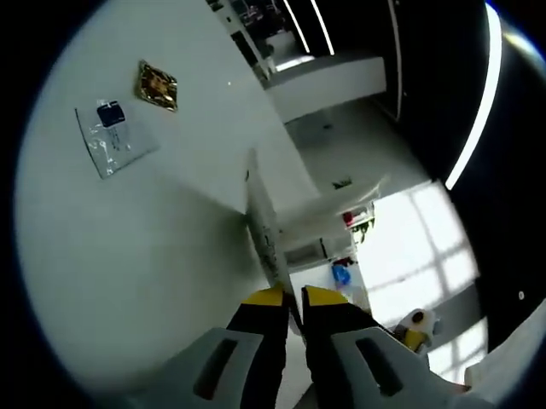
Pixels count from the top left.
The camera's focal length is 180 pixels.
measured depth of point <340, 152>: 2.78 metres
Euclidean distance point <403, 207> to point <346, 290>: 1.95 metres
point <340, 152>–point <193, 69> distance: 2.86 metres
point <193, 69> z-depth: 0.19 metres
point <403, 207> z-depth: 2.19 metres
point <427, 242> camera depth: 1.90 metres
